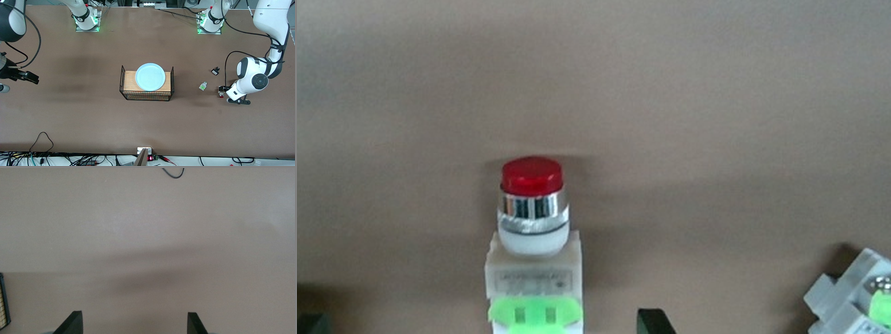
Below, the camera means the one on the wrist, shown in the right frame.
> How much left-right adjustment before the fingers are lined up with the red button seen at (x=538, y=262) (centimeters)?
right by 1.8
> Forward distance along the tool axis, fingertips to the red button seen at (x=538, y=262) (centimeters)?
3.3
